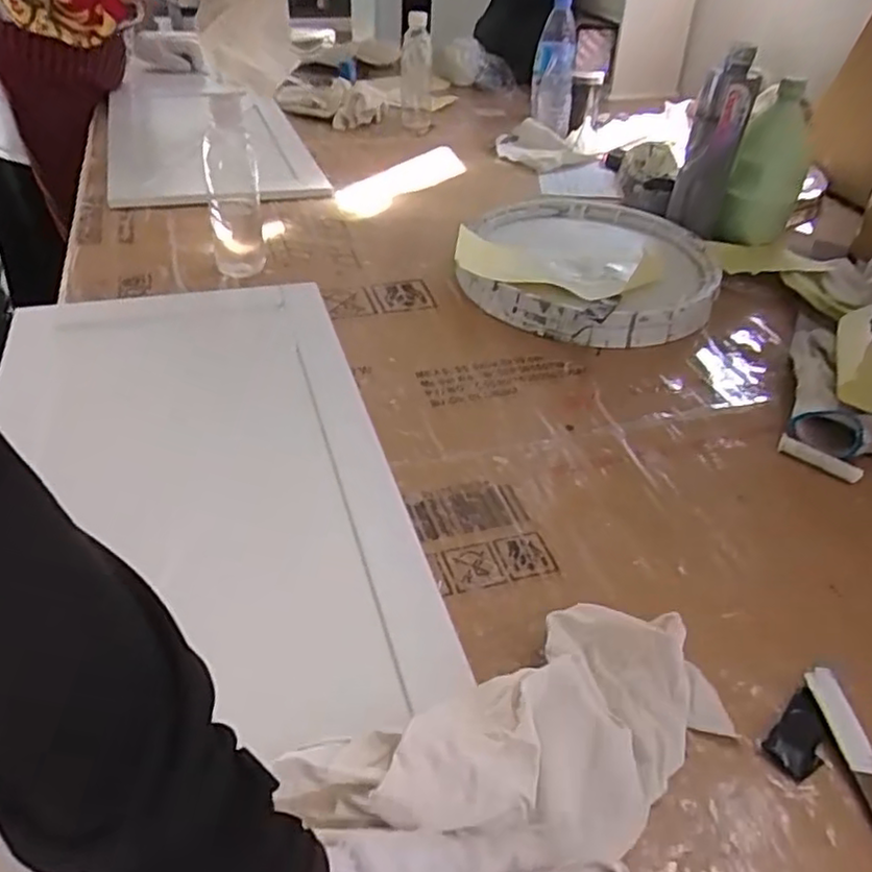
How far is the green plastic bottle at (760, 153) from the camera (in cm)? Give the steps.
Opposite edges: (799, 79), (744, 245)
Real span: about 21.6 cm
Apparent span = sqrt((799 - 744)^2 + (245 - 79)^2) = 175 px
Focal length: about 710 px
Depth = focal length * real span / apparent span = 710 * 21.6 / 175 = 87.6 cm
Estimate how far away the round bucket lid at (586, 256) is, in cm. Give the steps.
Opposite edges: (456, 242), (717, 296)
Real span: about 31.0 cm
Apparent span = sqrt((717 - 456)^2 + (296 - 242)^2) = 267 px
Depth = focal length * real span / apparent span = 710 * 31.0 / 267 = 82.4 cm
